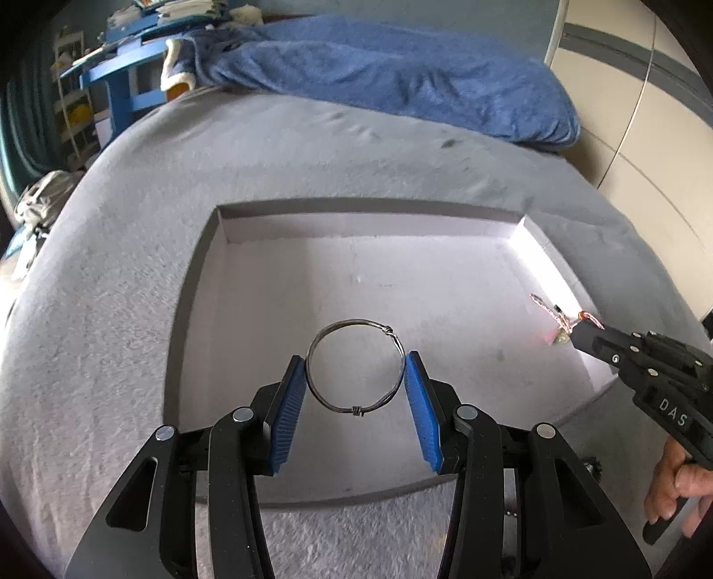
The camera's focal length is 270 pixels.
Give me the range from the camera to the shallow white tray at (525, 233). No need to be exact. Say it as you would aloud.
Answer: Two hundred thirty-nine millimetres
How much is the distance from the blue duvet at (401, 75) to the shallow white tray at (525, 233)? No need to be exact. Say it as you would aloud.
Answer: Six hundred sixty-four millimetres
Give the depth of the spot at pixel (306, 503) relative to the camera. No need to be exact. Say it as you would aloud.
Answer: One hundred two millimetres
